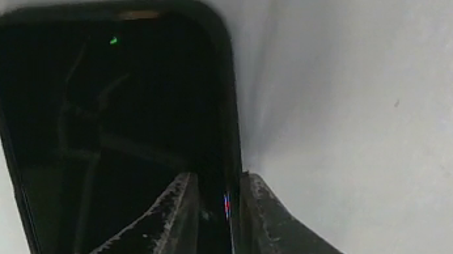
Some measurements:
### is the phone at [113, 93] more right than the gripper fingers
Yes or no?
no

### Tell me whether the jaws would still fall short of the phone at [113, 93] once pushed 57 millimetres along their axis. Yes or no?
no

